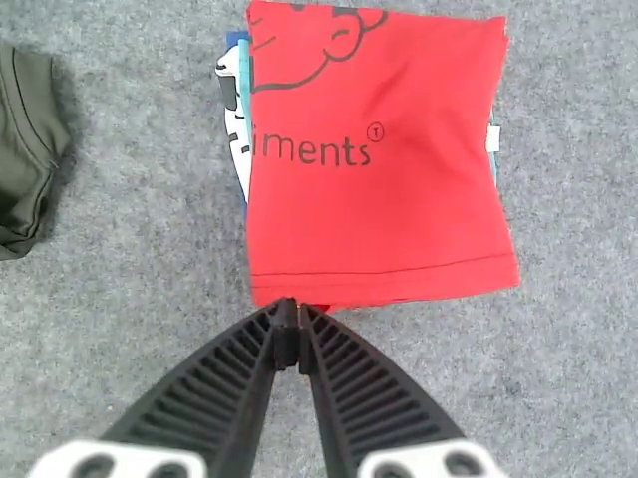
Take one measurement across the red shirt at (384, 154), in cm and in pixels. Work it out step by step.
Actual size ≈ 12.8 cm
Edges: (253, 154), (486, 154)
Size in pixels = 486 - 253 = 233 px
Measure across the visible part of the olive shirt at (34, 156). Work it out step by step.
Actual size ≈ 11.3 cm
Edges: (34, 54), (34, 241)
Size in pixels = 241 - 54 = 187 px
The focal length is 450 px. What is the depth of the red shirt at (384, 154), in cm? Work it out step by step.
Depth = focal length × actual size / size in pixels = 450 × 12.8 / 233 = 24.7 cm
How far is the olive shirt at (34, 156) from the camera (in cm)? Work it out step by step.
Depth = focal length × actual size / size in pixels = 450 × 11.3 / 187 = 27.2 cm
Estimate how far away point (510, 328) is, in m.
0.345
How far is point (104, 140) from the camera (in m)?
0.280
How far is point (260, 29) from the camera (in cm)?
24.2
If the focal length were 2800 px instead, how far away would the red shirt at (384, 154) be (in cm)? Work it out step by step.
Depth = focal length × actual size / size in pixels = 2800 × 12.8 / 233 = 153.8 cm
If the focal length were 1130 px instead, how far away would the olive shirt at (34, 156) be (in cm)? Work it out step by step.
Depth = focal length × actual size / size in pixels = 1130 × 11.3 / 187 = 68.3 cm
